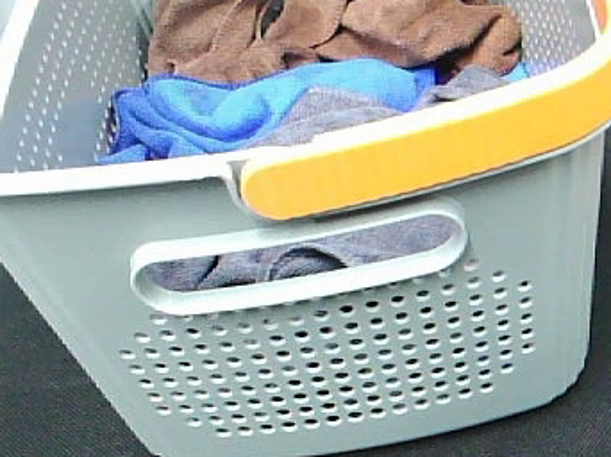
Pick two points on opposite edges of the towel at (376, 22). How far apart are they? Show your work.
Physical span ≈ 22.1 cm
Edge pixels: (156, 22), (517, 22)
Span in the image = 517 - 156 = 361 px
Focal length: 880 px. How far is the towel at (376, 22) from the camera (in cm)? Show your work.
Depth = focal length · physical span / span in the image = 880 · 22.1 / 361 = 53.9 cm
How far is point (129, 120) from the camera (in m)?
0.50
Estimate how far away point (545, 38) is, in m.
0.49
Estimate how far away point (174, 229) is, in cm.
30.9
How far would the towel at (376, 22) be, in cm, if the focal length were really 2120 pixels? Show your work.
Depth = focal length · physical span / span in the image = 2120 · 22.1 / 361 = 129.8 cm
